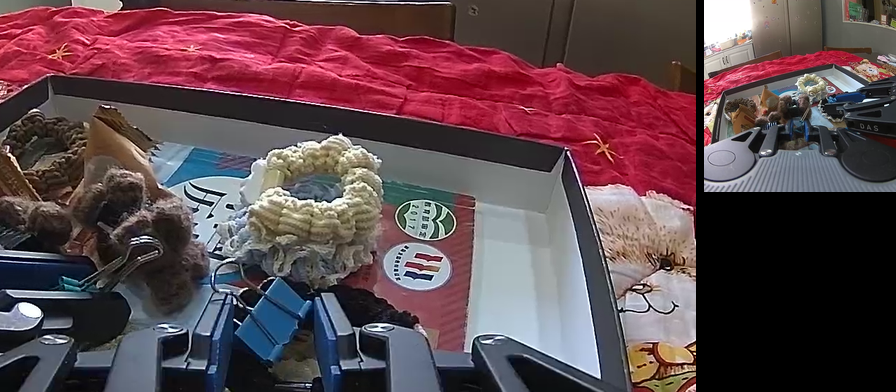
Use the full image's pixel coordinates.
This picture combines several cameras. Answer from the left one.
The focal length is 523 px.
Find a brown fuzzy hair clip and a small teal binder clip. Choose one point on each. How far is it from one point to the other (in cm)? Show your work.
Brown fuzzy hair clip: at (139, 221), depth ≈ 17.7 cm
Small teal binder clip: at (76, 282), depth ≈ 17.0 cm
Gap across the image ≈ 3.0 cm
Depth gap = 17.7 − 17.0 = 0.7 cm
Total distance = √(gap across the image² + depth gap²) = √(3.0² + 0.7²) = 3.1 cm
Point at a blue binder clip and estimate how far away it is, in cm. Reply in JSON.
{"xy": [275, 315], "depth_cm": 13.8}
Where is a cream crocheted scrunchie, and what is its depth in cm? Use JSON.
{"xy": [320, 186], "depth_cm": 22.4}
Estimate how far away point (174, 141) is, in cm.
30.2
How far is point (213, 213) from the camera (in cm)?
24.8
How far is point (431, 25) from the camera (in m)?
0.574
